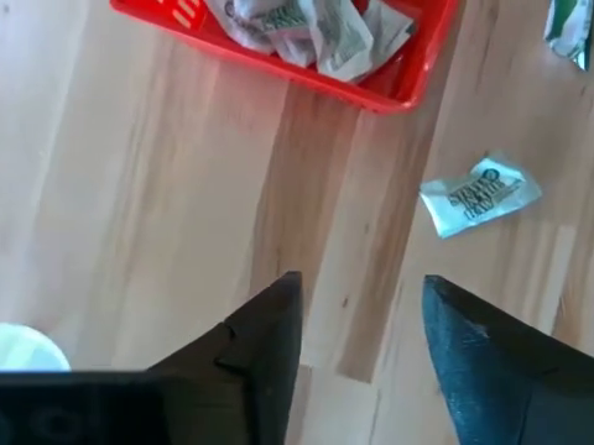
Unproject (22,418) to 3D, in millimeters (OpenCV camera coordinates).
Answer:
(-25, 18, 39)

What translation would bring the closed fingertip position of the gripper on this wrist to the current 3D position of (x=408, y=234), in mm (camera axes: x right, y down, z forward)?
(43, -14, 112)

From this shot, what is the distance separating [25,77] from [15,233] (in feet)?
0.32

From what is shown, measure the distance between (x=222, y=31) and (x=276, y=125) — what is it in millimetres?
63

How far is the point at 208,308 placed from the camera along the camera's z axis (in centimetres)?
23.9

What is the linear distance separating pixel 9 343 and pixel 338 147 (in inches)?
8.82

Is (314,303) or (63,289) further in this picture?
(63,289)

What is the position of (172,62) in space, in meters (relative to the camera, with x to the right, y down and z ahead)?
(-0.074, -0.096, 0.248)

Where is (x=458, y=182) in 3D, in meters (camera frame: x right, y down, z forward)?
(0.090, -0.022, 0.215)

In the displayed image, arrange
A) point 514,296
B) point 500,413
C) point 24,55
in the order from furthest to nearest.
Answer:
point 24,55 > point 514,296 > point 500,413

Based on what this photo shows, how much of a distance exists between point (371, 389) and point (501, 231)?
0.11 m

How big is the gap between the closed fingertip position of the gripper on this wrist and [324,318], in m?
0.12

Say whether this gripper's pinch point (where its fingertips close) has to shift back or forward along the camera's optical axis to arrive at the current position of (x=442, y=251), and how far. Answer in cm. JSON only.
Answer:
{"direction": "forward", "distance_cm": 10.9}

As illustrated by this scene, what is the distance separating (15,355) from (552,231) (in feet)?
1.04

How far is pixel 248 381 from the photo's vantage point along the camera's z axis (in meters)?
0.06

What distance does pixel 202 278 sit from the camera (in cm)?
24.0

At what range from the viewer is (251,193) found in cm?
23.7

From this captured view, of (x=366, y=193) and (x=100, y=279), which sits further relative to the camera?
(x=100, y=279)

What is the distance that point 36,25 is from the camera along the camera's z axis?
0.27 metres

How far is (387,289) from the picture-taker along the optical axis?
221 millimetres

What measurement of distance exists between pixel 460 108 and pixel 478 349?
0.585 ft

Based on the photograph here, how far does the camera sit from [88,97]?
0.843ft

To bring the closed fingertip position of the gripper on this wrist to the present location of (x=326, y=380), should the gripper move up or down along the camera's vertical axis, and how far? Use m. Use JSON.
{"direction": "down", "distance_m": 0.069}

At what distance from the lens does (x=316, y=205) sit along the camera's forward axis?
0.23 meters

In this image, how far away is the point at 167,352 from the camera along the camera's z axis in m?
0.24

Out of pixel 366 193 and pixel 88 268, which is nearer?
pixel 366 193

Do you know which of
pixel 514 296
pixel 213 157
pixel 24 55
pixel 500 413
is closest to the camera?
pixel 500 413
